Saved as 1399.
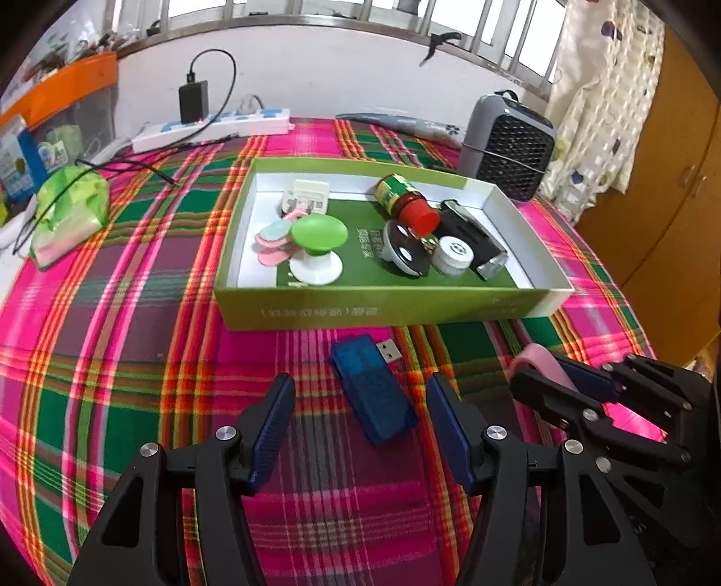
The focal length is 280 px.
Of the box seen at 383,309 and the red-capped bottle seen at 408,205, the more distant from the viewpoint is the red-capped bottle.
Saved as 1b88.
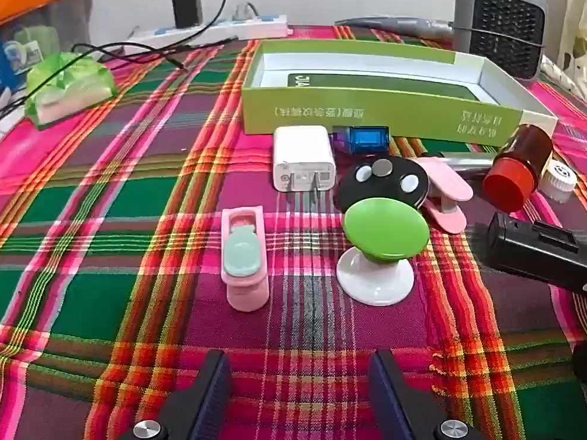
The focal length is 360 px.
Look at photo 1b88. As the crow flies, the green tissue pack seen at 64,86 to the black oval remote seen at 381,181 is 31.1 cm.
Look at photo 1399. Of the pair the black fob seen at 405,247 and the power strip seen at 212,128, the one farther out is the power strip.
